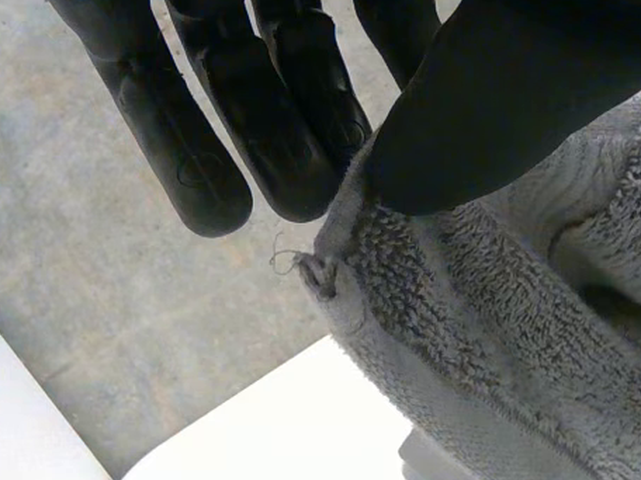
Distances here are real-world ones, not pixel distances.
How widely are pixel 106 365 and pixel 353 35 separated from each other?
487 mm

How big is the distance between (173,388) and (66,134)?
315 millimetres

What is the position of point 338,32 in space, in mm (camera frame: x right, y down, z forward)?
(22, -250, 658)

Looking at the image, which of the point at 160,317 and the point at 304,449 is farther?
the point at 160,317

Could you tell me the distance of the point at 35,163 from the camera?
621mm

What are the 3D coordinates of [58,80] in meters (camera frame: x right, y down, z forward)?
(-0.283, -0.174, 0.614)

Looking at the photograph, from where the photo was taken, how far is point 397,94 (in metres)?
0.681

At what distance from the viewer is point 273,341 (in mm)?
687

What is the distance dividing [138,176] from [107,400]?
26.4 centimetres

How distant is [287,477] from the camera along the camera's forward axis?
17.43 inches

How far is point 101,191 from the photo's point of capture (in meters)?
0.635

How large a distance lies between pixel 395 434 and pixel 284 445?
0.413ft

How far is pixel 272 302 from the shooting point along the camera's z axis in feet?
2.234

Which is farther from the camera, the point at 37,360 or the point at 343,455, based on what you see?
the point at 37,360

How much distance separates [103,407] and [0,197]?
0.263m

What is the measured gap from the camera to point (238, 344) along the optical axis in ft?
2.231

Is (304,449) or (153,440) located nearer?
(304,449)

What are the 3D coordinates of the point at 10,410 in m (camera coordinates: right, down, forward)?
(-0.298, 0.165, 0.557)

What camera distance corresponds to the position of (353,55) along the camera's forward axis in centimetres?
66.4

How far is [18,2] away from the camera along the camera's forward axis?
0.599m

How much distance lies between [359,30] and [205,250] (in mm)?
323
